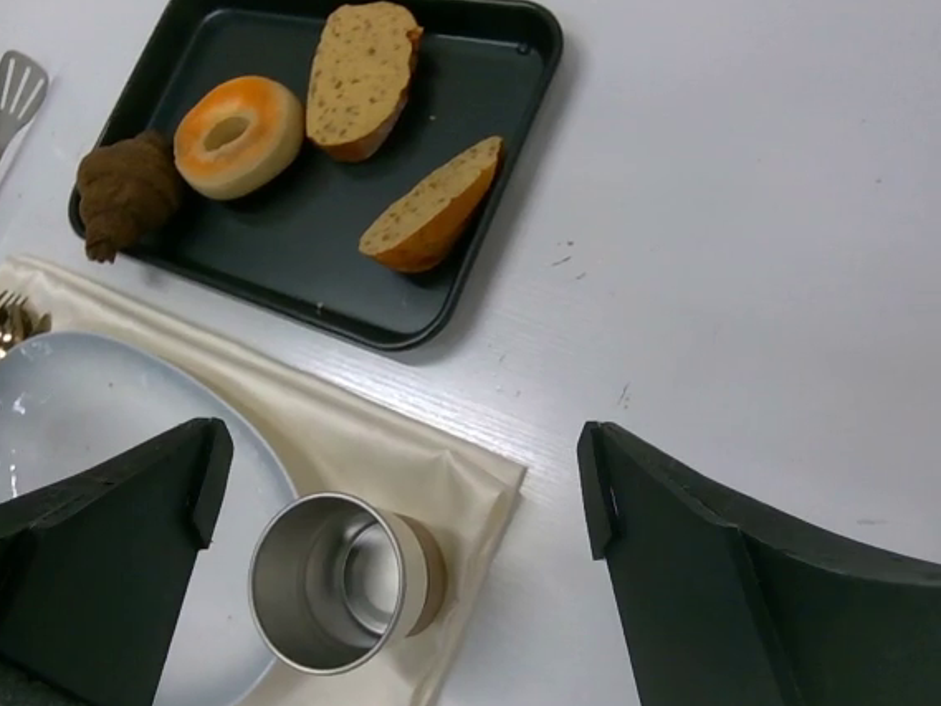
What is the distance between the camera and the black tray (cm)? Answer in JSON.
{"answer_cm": 44.9}
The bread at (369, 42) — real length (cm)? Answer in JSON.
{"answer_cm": 11.4}
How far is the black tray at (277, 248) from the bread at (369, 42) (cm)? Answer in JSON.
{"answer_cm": 15.3}
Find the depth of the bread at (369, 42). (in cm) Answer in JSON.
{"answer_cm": 43.5}
